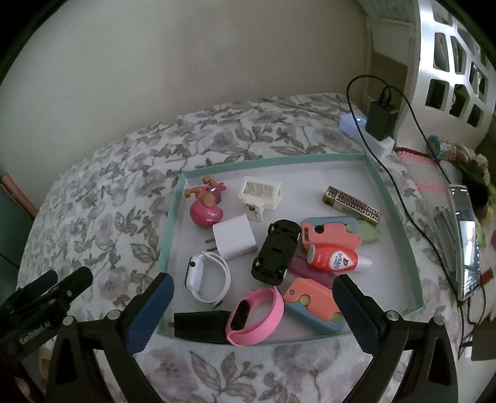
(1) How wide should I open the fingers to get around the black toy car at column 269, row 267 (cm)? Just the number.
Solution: 3.4
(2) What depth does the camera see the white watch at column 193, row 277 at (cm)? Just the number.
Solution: 18.8
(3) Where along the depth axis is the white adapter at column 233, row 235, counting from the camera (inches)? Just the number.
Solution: 8.3
